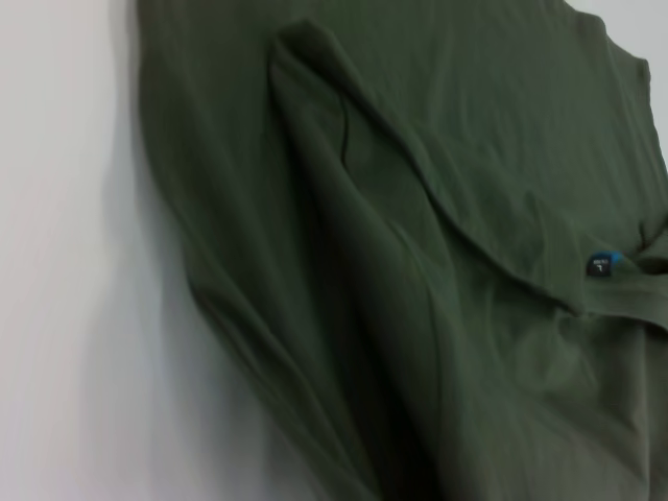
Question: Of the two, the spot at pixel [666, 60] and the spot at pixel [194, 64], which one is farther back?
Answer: The spot at pixel [666, 60]

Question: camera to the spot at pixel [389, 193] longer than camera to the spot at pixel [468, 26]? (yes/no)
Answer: No

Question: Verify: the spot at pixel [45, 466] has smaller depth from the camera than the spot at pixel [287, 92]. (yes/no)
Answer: Yes

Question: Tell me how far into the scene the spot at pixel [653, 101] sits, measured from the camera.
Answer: 23.6 in

